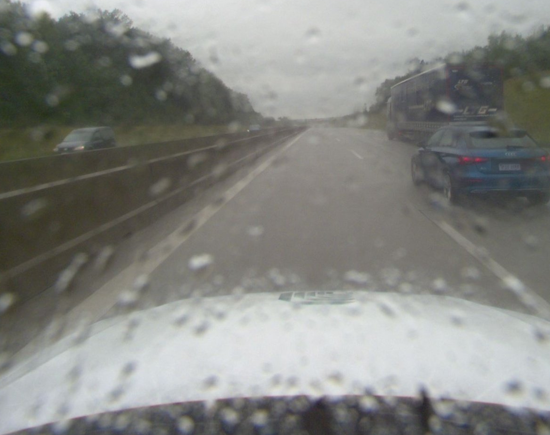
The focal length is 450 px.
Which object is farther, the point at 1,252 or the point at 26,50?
the point at 26,50

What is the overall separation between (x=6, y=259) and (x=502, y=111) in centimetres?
1889

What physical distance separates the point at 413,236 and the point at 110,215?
391 centimetres

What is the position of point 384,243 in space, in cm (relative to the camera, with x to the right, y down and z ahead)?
(139, 29, 576)

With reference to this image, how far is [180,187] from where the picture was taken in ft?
29.6

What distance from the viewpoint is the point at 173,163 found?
8667mm

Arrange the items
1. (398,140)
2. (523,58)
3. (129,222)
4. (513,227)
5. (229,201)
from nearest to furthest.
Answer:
(513,227), (129,222), (229,201), (523,58), (398,140)

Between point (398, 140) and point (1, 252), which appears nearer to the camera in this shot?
point (1, 252)

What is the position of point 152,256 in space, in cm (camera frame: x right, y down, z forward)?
(-137, 39, 556)

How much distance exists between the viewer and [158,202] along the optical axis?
7.62 metres

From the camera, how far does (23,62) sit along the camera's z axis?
55.8m

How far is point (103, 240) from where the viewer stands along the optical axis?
19.5 ft

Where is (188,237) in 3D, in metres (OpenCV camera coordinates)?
(-1.11, 0.21, 6.35)

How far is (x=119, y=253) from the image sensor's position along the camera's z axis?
19.0 ft

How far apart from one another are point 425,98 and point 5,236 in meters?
17.4

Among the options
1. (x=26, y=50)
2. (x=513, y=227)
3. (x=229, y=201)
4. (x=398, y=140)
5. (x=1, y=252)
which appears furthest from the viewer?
(x=26, y=50)

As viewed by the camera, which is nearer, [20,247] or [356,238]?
[20,247]

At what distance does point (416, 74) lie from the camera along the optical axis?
60.0ft

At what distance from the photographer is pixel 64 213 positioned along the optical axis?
5.11m

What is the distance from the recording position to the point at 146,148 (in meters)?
15.2

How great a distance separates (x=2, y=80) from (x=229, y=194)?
5656 centimetres

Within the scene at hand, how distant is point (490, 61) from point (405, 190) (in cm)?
1157

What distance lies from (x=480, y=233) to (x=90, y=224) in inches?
190
